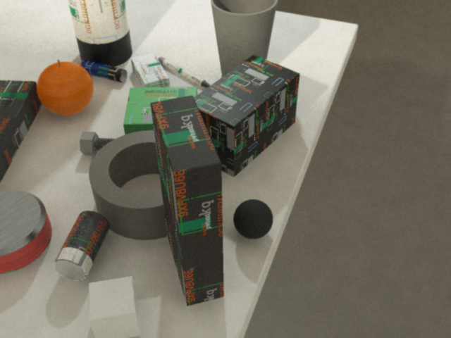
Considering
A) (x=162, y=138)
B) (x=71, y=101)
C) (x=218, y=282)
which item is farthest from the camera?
(x=71, y=101)

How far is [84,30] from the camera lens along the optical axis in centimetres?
74.2

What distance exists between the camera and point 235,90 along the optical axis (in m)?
0.614

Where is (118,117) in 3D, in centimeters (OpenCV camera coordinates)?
(-13.6, -6.5, 69.9)

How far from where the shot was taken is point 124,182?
61.2 cm

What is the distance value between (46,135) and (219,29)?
0.831ft

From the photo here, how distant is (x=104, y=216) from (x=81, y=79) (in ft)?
0.660

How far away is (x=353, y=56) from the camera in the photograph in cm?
232.6

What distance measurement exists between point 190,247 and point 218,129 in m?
0.180

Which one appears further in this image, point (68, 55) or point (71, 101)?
point (68, 55)

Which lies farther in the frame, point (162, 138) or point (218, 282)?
point (218, 282)

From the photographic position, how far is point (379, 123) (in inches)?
78.88

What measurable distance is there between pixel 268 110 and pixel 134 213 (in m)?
0.193

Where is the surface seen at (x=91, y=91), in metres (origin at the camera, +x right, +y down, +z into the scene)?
(-0.168, -0.098, 0.689)

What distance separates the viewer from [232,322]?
48.8cm

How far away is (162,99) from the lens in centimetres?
67.5

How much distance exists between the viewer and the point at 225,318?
49.1 centimetres

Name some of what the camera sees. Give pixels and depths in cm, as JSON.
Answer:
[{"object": "ball", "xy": [253, 219], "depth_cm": 52.9}, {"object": "battery", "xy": [105, 71], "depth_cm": 74.8}]
